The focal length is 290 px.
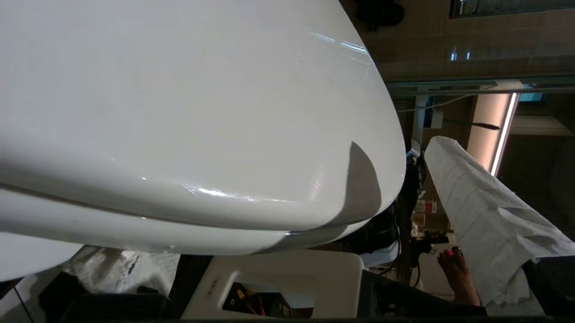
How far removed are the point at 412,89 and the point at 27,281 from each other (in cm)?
128.2

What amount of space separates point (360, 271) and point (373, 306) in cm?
4.4

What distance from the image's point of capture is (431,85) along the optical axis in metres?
1.18

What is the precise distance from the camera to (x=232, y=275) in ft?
1.46

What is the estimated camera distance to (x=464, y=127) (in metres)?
1.69

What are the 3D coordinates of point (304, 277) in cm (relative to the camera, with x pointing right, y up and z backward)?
(2.2, -15.6, -40.6)

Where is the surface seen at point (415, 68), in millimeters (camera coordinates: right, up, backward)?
(526, 407, -1206)

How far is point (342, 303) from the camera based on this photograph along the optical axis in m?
0.36

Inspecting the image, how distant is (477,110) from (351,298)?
1677 millimetres

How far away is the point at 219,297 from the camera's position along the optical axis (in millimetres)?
420

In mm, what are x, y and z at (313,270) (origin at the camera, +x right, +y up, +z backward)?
(35, -145, -406)

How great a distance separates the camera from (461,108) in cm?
163.8

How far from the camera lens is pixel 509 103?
1.58 meters

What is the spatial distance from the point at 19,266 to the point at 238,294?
0.28 meters

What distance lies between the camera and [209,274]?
457 millimetres

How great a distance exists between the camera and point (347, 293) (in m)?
0.36
